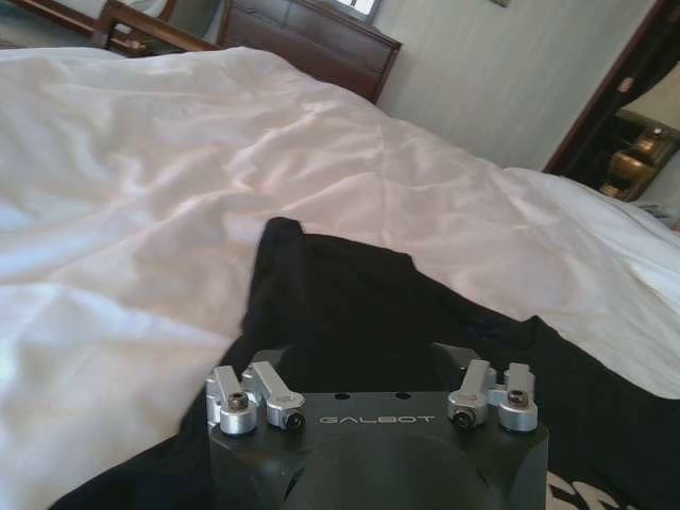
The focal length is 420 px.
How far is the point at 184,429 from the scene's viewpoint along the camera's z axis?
204 millimetres

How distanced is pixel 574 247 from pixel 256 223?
0.708 metres

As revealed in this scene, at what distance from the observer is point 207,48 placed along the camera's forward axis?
1.439 meters

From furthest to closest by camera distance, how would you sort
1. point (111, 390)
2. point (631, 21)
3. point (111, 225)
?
point (631, 21), point (111, 225), point (111, 390)

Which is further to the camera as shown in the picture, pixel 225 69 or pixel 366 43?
pixel 366 43

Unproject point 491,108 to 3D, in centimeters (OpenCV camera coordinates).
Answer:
(117.6, -119.9, 329.2)

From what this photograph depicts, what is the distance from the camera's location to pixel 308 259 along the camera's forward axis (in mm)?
359

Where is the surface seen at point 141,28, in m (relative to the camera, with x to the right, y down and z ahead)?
(-0.680, -0.790, 1.409)

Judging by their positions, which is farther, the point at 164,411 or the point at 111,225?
the point at 111,225

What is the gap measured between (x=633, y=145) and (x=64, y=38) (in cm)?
349.8

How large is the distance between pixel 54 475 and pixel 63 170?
0.257 m

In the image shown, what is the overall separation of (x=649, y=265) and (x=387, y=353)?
860mm

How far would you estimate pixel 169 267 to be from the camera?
29.7 cm

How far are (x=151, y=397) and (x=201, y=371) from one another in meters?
0.032

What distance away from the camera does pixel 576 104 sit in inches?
128.15

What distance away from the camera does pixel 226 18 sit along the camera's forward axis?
2.661 meters

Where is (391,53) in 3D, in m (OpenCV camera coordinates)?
(0.321, -1.353, 2.722)

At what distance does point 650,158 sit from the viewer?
2169 mm

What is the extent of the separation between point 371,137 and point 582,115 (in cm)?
304.4

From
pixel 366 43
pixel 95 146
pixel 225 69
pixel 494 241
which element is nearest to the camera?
pixel 95 146

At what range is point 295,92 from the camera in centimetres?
109.3

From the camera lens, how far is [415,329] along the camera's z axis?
35.5 cm

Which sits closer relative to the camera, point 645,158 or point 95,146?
point 95,146
